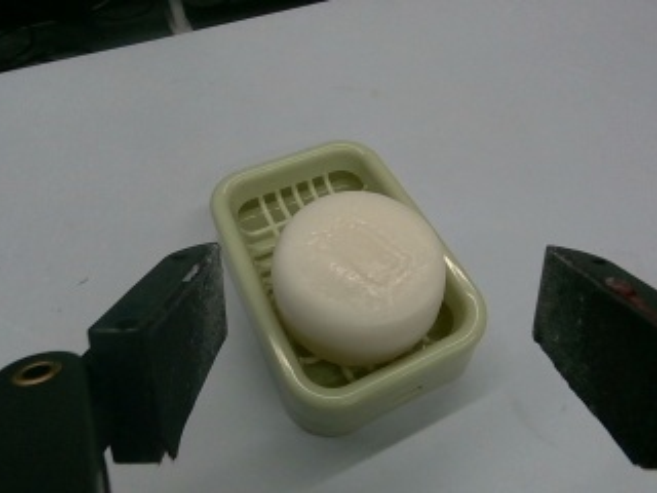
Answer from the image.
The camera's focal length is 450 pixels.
The round white soap bar is roughly 6.3cm across.
From the viewpoint of this photo, the pale green slotted soap dish is 15.3cm away.
Measured from the camera, the round white soap bar is 16.1cm away.
